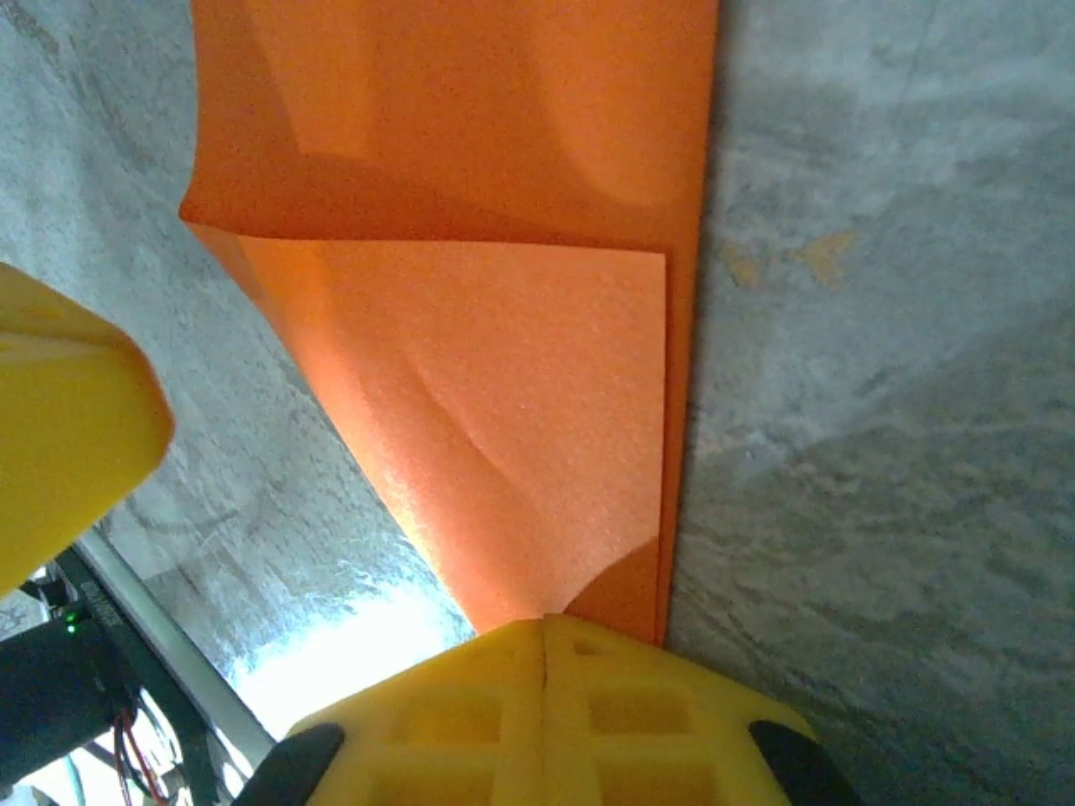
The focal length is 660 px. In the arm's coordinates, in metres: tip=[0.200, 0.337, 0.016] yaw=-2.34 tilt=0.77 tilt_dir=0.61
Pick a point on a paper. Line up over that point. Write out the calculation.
Paper: at (524, 126)
Going straight down, the gripper lands at: (557, 644)
Gap right in the picture ≈ 0.000 m
Gap up in the picture ≈ 0.069 m
Picture right, in the arm's axes = (cos(yaw), sin(yaw)) = (cos(-2.34), sin(-2.34)) = (-0.696, -0.718)
Picture up, in the arm's axes = (-sin(yaw), cos(yaw)) = (0.718, -0.696)
Move = gap right × picture right + gap up × picture up = 0.000 × (-0.696, -0.718) + 0.069 × (0.718, -0.696) = (0.050, -0.048) m
Goal = tip + move = (0.200, 0.337) + (0.050, -0.048) = (0.250, 0.289) m
Distance to move = √(0.050² + (-0.048)²) = 0.069 m
Lined up already (within 0.02 m)? 0.069 ≥ 0.02, so no
